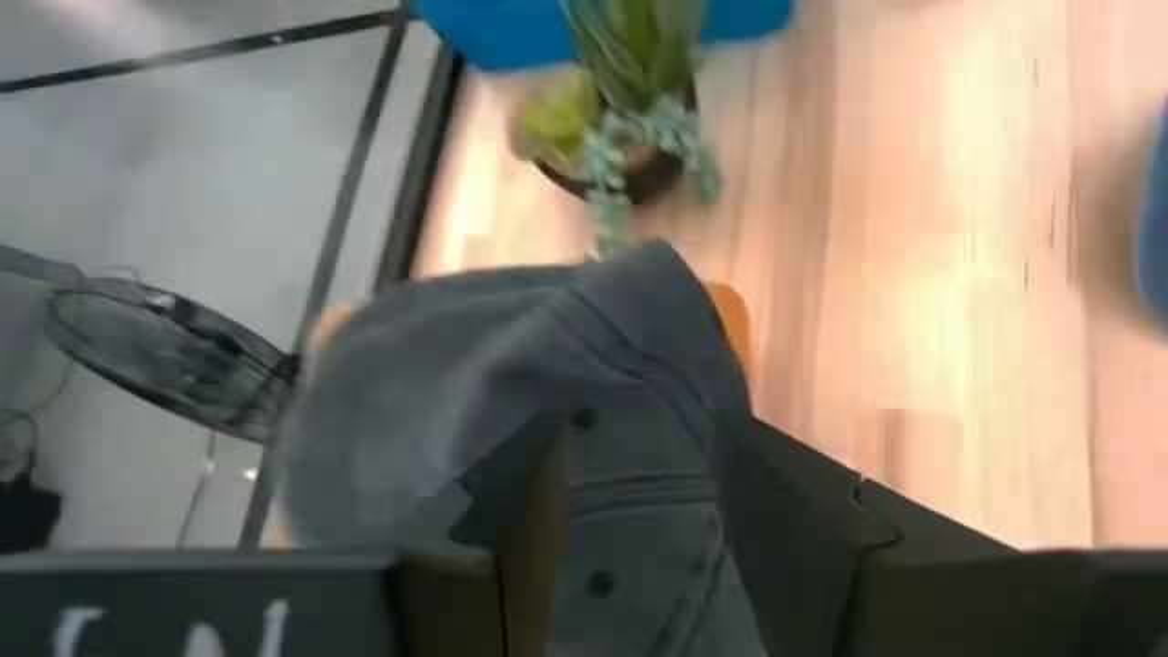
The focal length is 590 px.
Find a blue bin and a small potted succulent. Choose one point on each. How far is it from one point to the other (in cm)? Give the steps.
Blue bin: at (508, 35), depth: about 40.1 cm
Small potted succulent: at (606, 128), depth: about 30.8 cm
Offset across the image: about 11.6 cm
Depth offset = 40.1 - 30.8 = 9.3 cm
Straight-line distance = sqrt(offset across the image^2 + depth offset^2) = sqrt(11.6^2 + 9.3^2) = 14.9 cm
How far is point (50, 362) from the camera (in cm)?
194.3
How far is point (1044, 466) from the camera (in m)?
0.263
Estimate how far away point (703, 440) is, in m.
0.235
